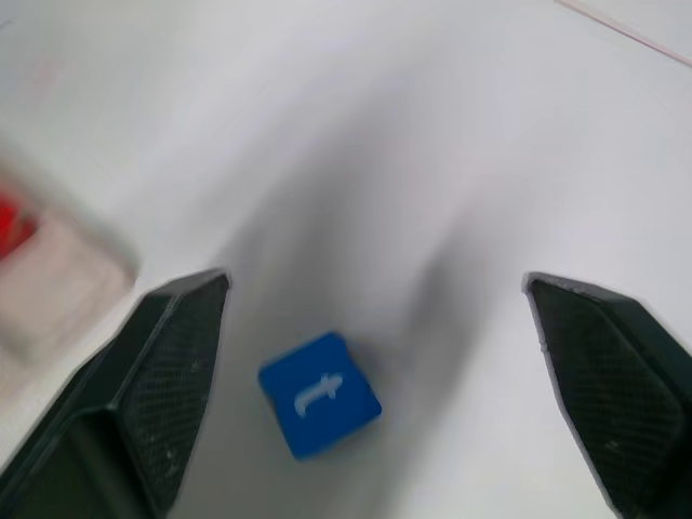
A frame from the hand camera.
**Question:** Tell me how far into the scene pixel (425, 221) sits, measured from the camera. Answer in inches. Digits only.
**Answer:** 6.8

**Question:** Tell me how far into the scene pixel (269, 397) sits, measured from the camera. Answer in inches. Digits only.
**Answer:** 5.0

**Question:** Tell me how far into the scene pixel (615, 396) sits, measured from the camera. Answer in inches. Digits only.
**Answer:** 2.7

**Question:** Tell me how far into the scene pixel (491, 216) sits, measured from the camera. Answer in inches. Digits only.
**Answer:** 6.9

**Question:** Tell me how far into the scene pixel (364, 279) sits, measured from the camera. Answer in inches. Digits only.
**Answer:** 6.4

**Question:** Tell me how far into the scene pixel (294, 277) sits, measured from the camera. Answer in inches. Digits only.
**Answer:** 6.3

